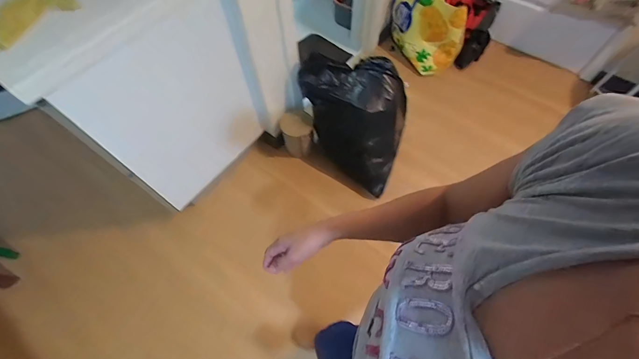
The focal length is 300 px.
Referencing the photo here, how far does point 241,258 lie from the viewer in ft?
4.12

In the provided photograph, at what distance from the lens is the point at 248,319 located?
43.68 inches

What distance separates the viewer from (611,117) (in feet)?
0.65

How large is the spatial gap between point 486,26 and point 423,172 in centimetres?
82.5

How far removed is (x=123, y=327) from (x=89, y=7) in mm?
1076

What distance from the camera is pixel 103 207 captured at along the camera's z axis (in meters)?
1.35

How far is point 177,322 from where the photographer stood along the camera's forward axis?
1.10 meters

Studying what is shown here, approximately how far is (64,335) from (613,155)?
63.58 inches

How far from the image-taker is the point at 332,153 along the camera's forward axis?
1.39 metres

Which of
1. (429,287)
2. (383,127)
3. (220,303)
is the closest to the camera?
(429,287)

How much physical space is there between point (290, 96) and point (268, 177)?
1.252 ft

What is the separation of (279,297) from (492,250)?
107.2 cm

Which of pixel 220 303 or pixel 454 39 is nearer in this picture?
pixel 220 303

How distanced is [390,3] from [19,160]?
6.838ft

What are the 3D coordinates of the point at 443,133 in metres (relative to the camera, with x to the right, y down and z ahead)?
(0.604, -0.225, 1.467)

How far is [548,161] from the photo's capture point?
0.22m

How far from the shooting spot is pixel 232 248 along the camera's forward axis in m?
1.27

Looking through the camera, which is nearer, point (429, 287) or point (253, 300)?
point (429, 287)

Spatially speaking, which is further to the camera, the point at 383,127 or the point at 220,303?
the point at 383,127

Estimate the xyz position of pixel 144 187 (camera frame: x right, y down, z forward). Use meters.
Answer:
(-0.625, 0.029, 1.070)

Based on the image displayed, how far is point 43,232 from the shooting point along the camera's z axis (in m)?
1.32

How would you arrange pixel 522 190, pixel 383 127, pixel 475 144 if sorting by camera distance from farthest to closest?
pixel 475 144 → pixel 383 127 → pixel 522 190

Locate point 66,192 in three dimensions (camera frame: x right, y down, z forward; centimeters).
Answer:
(-115.1, 6.1, 136.6)
